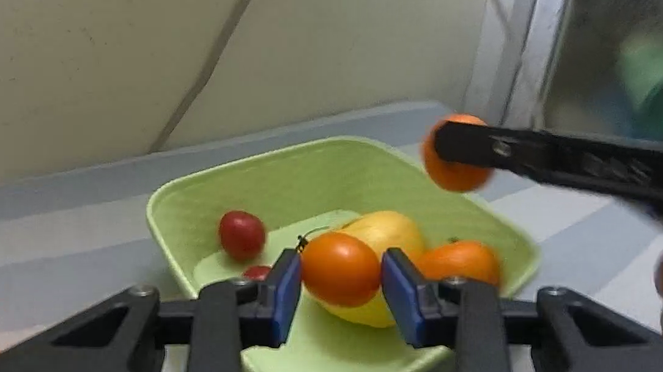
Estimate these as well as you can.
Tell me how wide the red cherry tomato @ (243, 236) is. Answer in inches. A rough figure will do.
roughly 1 in
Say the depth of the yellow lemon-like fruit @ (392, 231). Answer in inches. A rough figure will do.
I'd say 9 in.
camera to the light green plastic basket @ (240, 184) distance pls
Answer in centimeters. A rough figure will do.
Estimated at 28 cm.
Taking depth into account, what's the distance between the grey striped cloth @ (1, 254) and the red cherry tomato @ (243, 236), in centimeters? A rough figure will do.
roughly 18 cm
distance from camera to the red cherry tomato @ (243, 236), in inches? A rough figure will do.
Close to 10 in.
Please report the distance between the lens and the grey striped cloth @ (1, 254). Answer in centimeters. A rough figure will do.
Around 24 cm.
